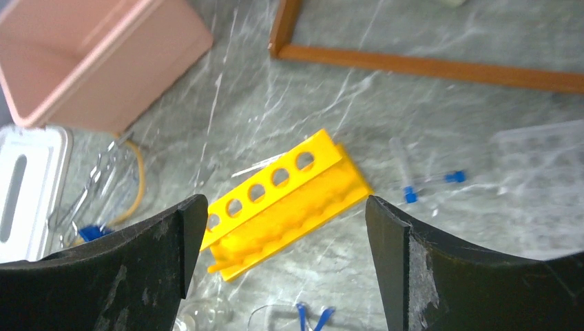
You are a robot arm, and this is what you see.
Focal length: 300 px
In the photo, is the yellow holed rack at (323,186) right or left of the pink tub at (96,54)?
Right
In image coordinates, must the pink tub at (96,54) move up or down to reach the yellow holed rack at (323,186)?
Down
